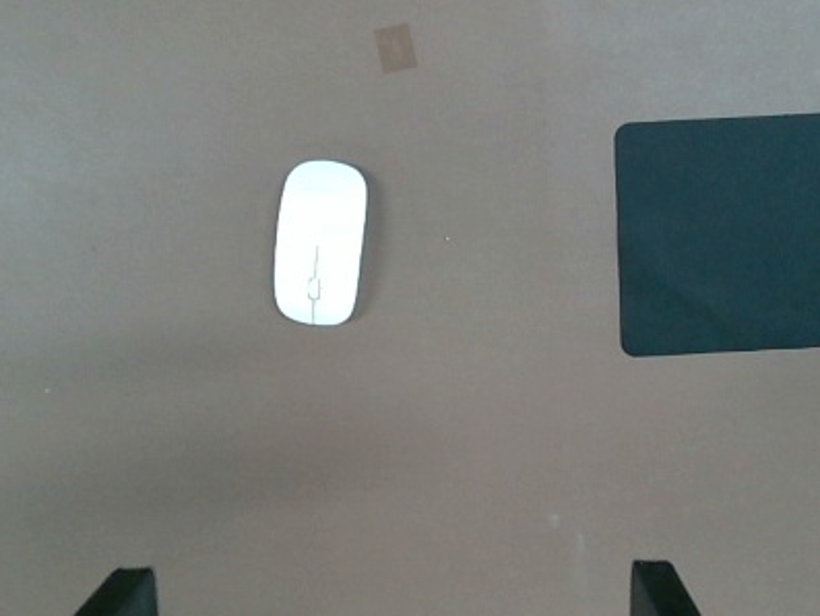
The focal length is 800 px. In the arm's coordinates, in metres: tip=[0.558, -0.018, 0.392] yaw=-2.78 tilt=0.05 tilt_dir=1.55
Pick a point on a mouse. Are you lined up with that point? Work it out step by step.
Mouse: pixel (321, 242)
Spot straight below the gripper: (444, 288)
Gap right in the picture ≈ -0.084 m
Gap up in the picture ≈ 0.034 m
Picture right, in the arm's axes = (cos(yaw), sin(yaw)) = (cos(-2.78), sin(-2.78)) = (-0.935, -0.354)
Picture up, in the arm's axes = (-sin(yaw), cos(yaw)) = (0.354, -0.935)
Move = gap right · picture right + gap up · picture up = -0.084 · (-0.935, -0.354) + 0.034 · (0.354, -0.935) = (0.091, -0.002) m
Target = tip + move = (0.558, -0.018) + (0.091, -0.002) = (0.649, -0.020) m
Distance to move = √(0.091² + (-0.002)²) = 0.091 m
Lined up (within 0.02 m)? 0.091 ≥ 0.02, so no
